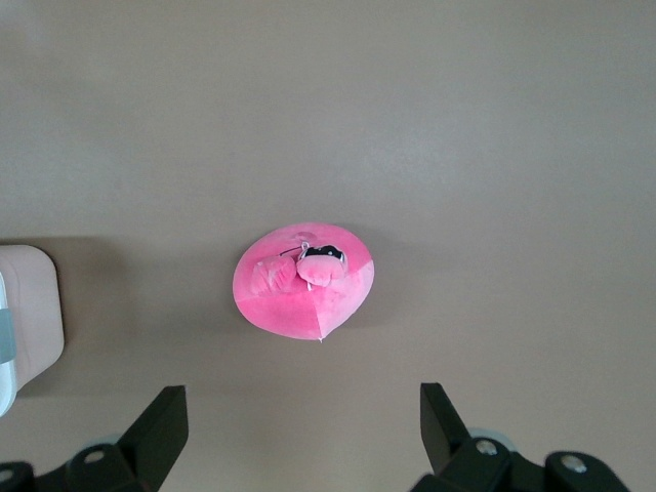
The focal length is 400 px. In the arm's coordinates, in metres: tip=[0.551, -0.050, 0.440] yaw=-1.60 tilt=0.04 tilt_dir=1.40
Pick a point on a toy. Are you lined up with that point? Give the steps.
Toy: at (303, 277)
Where the gripper would land: (327, 275)
Gap right in the image ~ -0.026 m
Gap up in the image ~ -0.003 m
Image right, in the arm's axes = (cos(yaw), sin(yaw)) = (cos(-1.60), sin(-1.60)) = (-0.029, -1.000)
Image up, in the arm's axes = (-sin(yaw), cos(yaw)) = (1.000, -0.029)
Move = gap right * image right + gap up * image up = -0.026 * (-0.029, -1.000) + (-0.003) * (1.000, -0.029) = (-0.002, 0.026) m
New position = tip + move = (0.551, -0.050) + (-0.002, 0.026) = (0.549, -0.024) m
Distance to move = sqrt((-0.002)**2 + 0.026**2) = 0.026 m
Lined up (within 0.02 m)? 0.026 >= 0.02, so no
